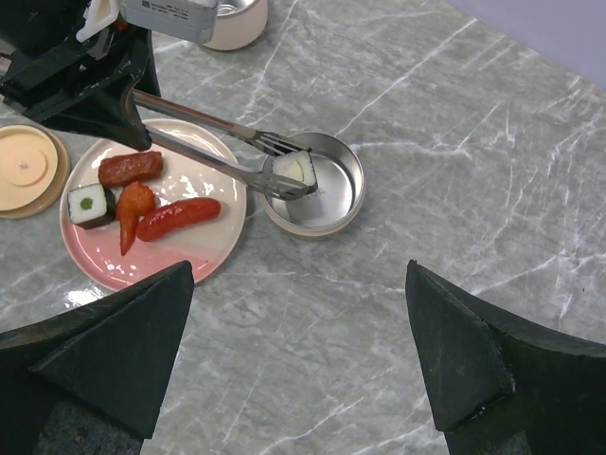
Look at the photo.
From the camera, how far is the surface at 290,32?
It's about 501 mm away.

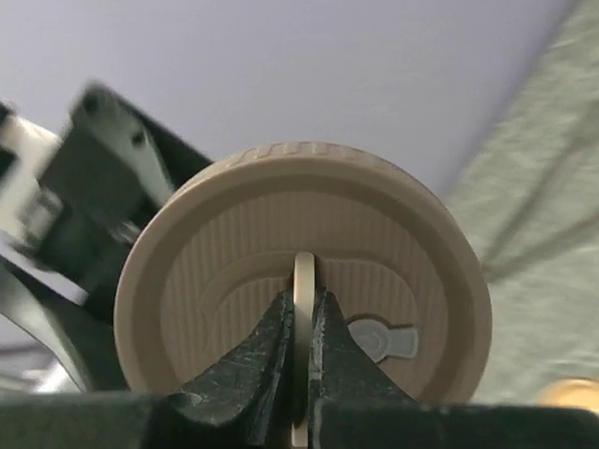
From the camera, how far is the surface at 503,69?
It's about 801 mm away.

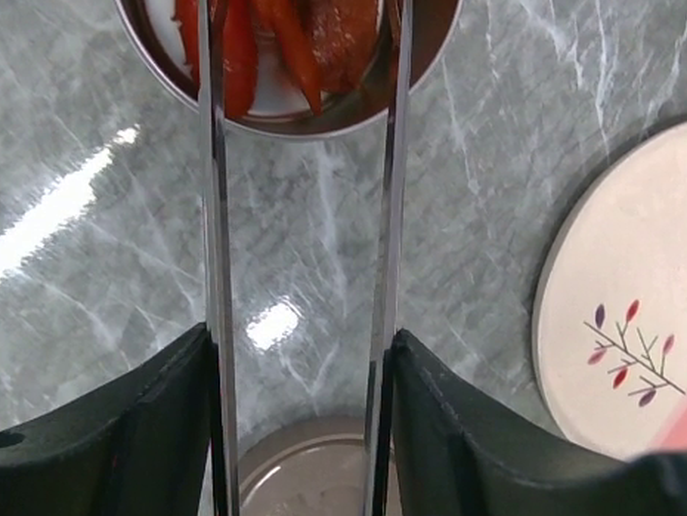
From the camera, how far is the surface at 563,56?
It's about 283 mm away.

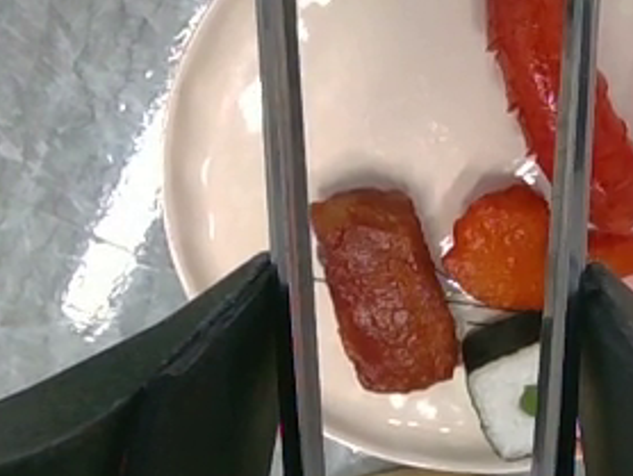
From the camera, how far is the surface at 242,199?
It's about 289 mm away.

